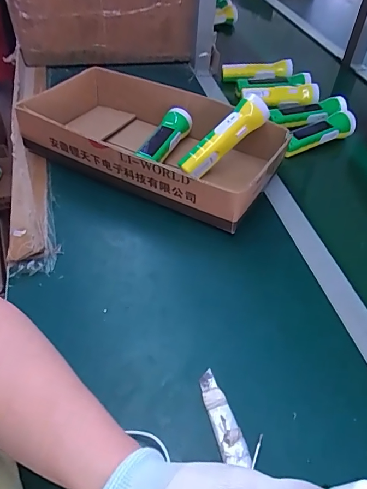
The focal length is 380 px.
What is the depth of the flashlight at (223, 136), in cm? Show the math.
Endpoints: (183, 170), (264, 102)
True span ~ 17.2 cm
Span in the image = sqrt((264 - 183)**2 + (170 - 102)**2) = 106 px
Distance = focal length * true span / span in the image = 380 * 17.2 / 106 = 61.7 cm
